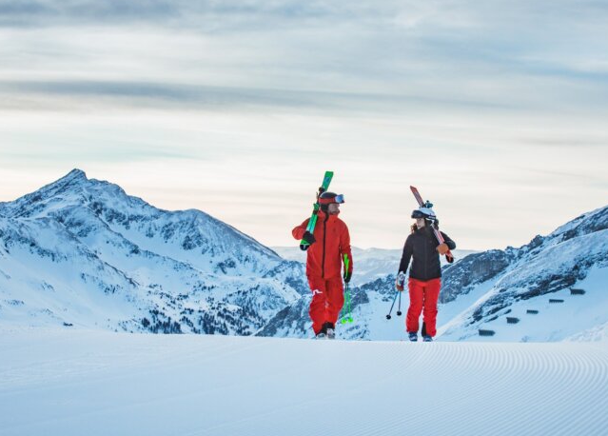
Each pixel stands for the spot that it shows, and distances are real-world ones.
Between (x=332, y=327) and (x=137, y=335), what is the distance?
444 cm

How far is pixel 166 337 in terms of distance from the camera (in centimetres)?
1617

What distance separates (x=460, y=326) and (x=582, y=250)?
42.1 ft

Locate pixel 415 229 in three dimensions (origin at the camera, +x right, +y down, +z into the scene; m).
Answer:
(2.60, 0.28, 20.30)

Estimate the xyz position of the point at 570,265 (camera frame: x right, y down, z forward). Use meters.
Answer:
(22.63, 4.00, 73.80)

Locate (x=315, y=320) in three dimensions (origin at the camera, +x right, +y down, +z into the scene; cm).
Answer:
(25, 223, 1894)

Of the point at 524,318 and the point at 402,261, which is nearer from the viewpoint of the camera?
the point at 402,261

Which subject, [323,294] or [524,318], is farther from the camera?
[524,318]

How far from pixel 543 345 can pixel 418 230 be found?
578cm

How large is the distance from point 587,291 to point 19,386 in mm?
46486

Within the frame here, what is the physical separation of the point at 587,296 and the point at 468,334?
12.9 m

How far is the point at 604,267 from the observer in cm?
6008

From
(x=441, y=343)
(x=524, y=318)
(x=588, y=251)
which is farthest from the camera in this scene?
(x=588, y=251)

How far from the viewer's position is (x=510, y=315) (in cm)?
5275

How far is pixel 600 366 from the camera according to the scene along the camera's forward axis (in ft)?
37.7

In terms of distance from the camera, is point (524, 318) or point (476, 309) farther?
point (476, 309)

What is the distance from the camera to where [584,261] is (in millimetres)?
69616

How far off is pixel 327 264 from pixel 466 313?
6287 centimetres

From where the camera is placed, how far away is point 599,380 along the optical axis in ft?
34.2

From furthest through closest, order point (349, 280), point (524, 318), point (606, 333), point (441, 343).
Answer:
point (524, 318) > point (606, 333) > point (349, 280) > point (441, 343)

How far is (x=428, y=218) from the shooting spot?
66.5 ft

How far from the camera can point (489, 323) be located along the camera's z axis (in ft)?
178

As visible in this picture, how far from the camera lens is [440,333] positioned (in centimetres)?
7606
